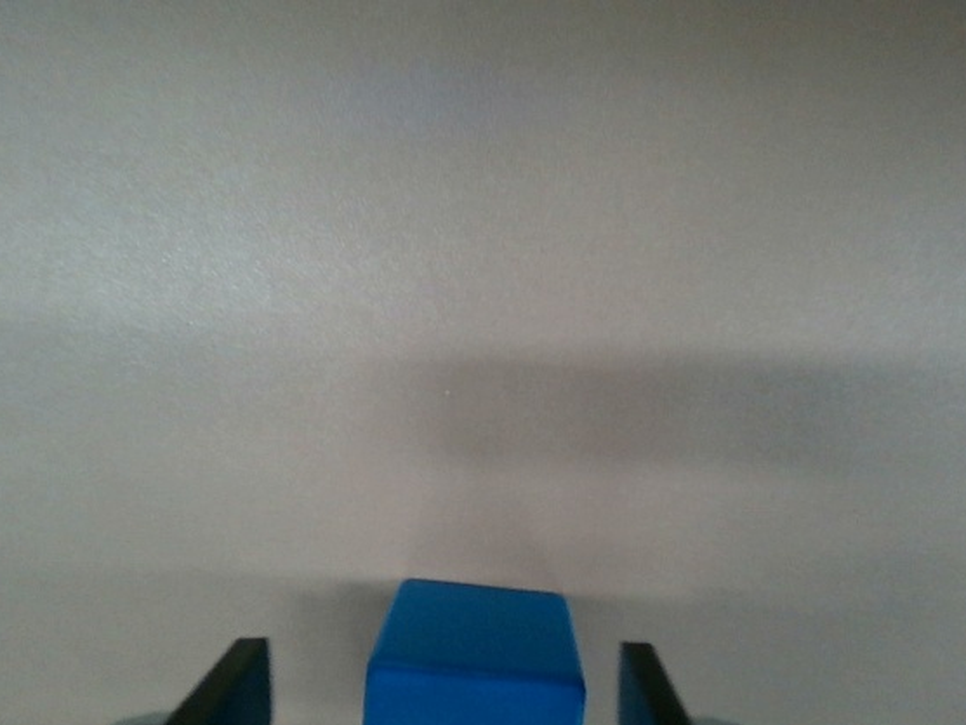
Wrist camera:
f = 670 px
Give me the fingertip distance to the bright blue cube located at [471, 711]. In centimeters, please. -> 1.3
